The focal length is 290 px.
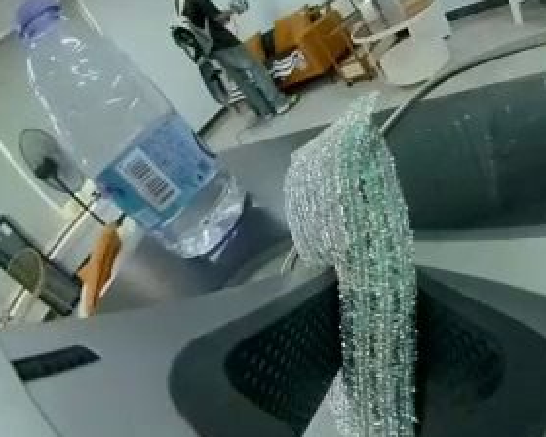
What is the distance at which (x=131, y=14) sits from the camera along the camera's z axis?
3201mm

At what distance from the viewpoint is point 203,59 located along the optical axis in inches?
97.74

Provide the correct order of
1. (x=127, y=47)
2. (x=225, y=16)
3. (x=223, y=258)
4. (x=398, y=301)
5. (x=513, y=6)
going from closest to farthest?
(x=398, y=301) → (x=223, y=258) → (x=513, y=6) → (x=225, y=16) → (x=127, y=47)

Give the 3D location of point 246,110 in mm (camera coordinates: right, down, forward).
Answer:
(-369, -1288, 3554)

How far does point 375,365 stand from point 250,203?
0.159 m

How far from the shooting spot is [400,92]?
1608 mm

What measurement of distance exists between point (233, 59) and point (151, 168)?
2578 millimetres

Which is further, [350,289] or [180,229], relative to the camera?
[180,229]

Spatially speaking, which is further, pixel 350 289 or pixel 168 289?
pixel 168 289

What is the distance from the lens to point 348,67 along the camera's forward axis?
2018 mm

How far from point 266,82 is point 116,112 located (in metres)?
2.597

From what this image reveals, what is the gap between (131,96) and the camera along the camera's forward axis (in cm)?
17.8

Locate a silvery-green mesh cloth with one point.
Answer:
[363,278]

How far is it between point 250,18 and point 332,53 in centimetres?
140.0

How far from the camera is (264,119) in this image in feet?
9.587

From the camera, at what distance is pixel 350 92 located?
207.2 centimetres

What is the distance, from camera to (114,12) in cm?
309.6

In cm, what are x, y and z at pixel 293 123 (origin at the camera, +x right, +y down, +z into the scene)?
(14.5, -76.8, 238.5)
